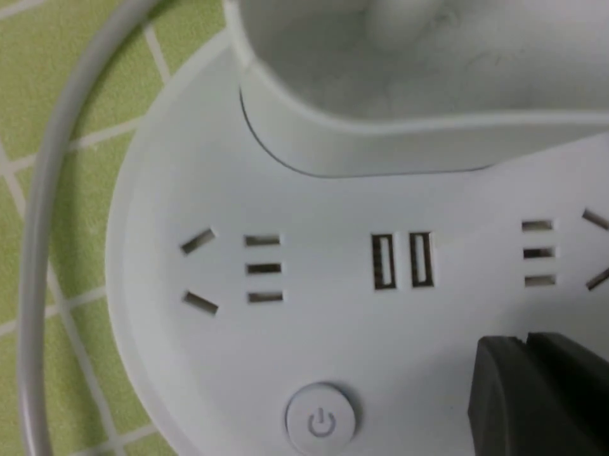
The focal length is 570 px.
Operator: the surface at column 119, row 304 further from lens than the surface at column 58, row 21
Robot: no
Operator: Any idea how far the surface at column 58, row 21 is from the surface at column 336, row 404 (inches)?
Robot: roughly 4.7 inches
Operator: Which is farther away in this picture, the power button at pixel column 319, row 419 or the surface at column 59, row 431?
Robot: the surface at column 59, row 431
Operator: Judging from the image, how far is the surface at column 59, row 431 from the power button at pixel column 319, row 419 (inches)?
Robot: roughly 2.9 inches
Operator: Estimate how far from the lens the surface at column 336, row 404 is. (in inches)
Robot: roughly 4.9 inches
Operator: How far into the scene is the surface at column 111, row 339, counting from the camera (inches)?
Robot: roughly 6.0 inches
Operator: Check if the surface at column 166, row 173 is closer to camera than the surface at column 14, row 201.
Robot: yes
